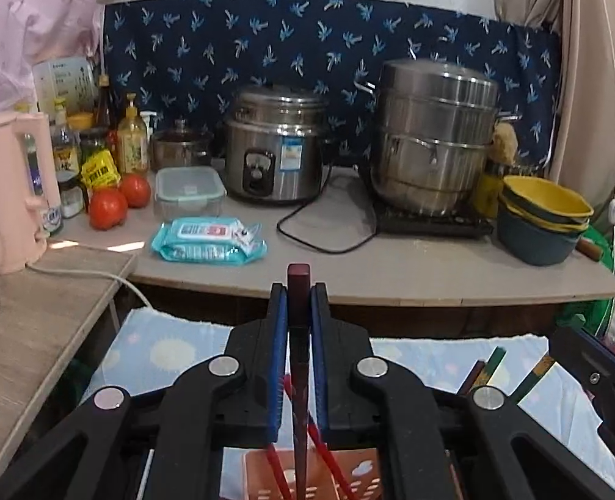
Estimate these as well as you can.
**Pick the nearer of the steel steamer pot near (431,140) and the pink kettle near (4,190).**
the pink kettle

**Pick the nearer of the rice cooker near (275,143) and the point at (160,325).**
the point at (160,325)

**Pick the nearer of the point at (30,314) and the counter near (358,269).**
the point at (30,314)

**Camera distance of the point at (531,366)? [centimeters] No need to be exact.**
approx. 50 centimeters

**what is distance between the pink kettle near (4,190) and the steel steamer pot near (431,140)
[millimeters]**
approx. 775 millimeters

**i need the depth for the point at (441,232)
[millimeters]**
approx. 802 millimeters

